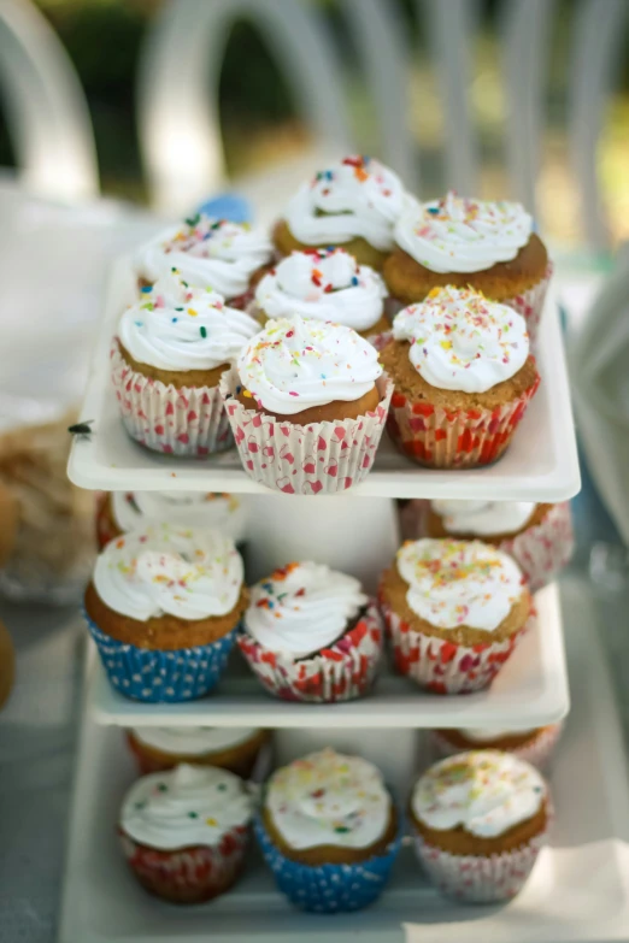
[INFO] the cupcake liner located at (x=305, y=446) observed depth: 87 centimetres.
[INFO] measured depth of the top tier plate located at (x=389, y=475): 89 centimetres.
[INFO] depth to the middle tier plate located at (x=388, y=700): 95 centimetres.
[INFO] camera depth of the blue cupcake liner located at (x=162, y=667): 93 centimetres.
